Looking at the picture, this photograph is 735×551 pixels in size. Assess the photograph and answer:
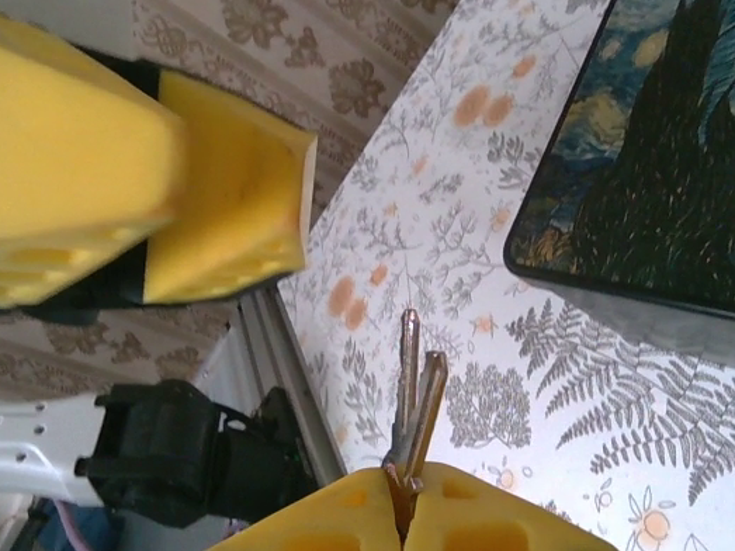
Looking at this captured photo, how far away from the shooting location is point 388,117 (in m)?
0.588

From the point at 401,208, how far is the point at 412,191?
0.018 meters

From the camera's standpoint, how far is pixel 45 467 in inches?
13.46

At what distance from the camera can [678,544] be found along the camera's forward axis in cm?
20.7

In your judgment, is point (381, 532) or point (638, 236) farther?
point (638, 236)

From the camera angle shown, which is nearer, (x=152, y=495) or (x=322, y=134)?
(x=152, y=495)

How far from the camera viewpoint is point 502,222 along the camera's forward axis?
0.370 metres

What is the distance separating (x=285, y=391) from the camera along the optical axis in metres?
0.519

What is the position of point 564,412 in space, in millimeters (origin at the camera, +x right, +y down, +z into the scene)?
(100, 70, 272)

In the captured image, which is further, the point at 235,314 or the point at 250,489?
the point at 235,314

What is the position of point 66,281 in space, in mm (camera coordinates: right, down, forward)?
(-55, 1, 102)

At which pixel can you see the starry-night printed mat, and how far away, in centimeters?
(683, 132), 18.1 centimeters

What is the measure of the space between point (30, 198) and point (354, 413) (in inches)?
14.24

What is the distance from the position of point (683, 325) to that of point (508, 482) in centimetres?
14.4

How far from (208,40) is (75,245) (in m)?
0.567

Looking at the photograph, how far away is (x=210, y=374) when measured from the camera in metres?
0.702

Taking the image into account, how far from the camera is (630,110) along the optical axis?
20.4cm

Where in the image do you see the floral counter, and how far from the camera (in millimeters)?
(544, 413), 282 millimeters

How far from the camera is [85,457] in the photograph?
34.9 cm
